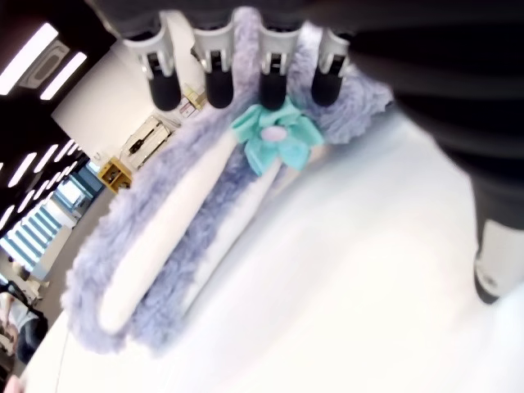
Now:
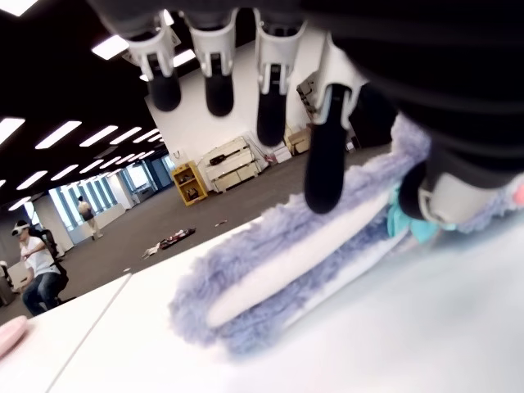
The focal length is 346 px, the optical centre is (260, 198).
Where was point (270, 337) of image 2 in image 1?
[176, 323]
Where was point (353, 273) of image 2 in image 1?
[235, 228]
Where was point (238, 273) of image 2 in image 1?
[105, 274]
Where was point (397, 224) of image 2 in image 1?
[259, 160]
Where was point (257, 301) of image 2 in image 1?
[142, 293]
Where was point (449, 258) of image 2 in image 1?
[336, 176]
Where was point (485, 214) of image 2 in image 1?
[358, 115]
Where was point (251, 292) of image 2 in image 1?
[128, 287]
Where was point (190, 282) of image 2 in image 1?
[68, 299]
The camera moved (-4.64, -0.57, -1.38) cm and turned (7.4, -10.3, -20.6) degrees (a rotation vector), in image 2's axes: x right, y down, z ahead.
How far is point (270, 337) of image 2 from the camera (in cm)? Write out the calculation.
Match in image 1: (176, 323)
Lens distortion: too large to triangulate
Estimated depth ≈ 18.5 cm
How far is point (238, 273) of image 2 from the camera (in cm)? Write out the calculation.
Match in image 1: (105, 274)
Lens distortion: too large to triangulate
Estimated depth ≈ 16.5 cm
